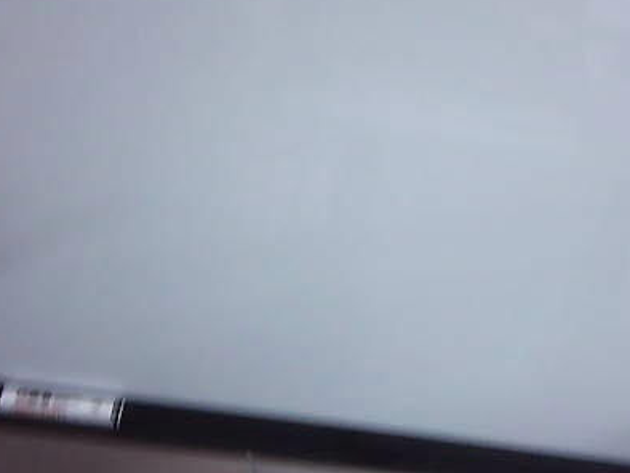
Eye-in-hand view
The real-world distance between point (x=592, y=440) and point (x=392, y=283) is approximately 20.2 centimetres.
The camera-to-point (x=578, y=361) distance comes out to 47.7 centimetres.
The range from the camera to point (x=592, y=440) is 51.3 centimetres.
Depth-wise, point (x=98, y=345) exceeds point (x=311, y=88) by 9.7 centimetres.
